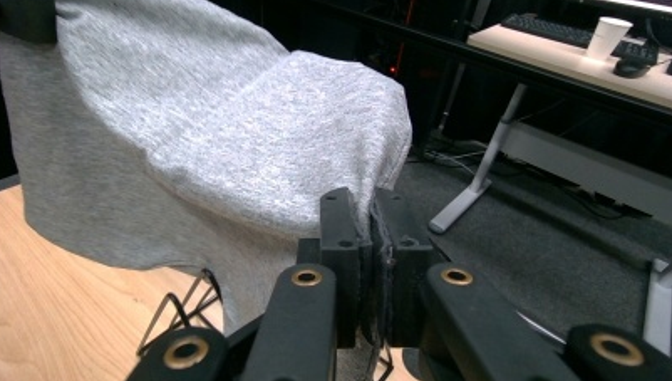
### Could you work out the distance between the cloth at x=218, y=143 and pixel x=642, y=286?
177.5 cm

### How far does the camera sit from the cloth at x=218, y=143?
16.6 cm

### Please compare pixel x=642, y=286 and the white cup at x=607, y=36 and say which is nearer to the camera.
the white cup at x=607, y=36

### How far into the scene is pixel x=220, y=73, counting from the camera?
19.0 cm

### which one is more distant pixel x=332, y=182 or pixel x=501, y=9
pixel x=501, y=9

